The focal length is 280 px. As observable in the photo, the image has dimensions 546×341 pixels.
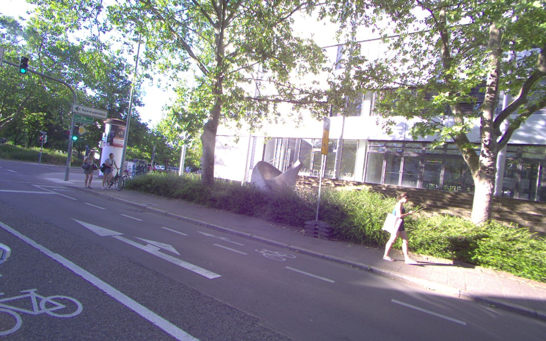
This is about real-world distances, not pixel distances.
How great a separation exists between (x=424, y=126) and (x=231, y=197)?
6987mm

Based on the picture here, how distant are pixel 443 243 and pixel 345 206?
9.13 ft

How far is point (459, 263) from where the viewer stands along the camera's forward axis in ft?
22.3

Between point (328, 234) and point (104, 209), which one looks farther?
point (104, 209)

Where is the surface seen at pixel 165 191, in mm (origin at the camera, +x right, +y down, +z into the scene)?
(-5040, 581, 13059)

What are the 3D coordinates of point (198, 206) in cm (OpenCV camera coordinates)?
(-315, 115, 1173)

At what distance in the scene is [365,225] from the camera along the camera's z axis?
8055mm

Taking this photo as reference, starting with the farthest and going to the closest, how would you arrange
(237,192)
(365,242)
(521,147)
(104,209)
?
(521,147) → (237,192) → (104,209) → (365,242)

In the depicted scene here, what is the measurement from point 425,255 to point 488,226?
164 cm

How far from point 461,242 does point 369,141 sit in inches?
590

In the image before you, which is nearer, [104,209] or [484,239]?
[484,239]

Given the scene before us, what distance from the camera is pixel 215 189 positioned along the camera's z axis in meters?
11.8

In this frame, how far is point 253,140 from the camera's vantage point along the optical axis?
26822 mm

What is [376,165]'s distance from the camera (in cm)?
2204

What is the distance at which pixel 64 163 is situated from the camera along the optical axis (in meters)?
34.2

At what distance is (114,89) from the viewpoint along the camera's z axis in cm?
3801

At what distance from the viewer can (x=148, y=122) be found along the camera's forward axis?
43095 mm

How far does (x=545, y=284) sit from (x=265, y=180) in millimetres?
8118

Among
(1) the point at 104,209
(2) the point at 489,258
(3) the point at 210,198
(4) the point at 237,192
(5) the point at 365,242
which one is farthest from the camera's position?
(3) the point at 210,198

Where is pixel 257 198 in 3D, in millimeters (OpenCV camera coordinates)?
(-619, 707, 10294)

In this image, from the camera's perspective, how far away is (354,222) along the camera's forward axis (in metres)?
8.17

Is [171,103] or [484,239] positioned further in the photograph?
[171,103]

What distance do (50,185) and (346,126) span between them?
62.4 feet
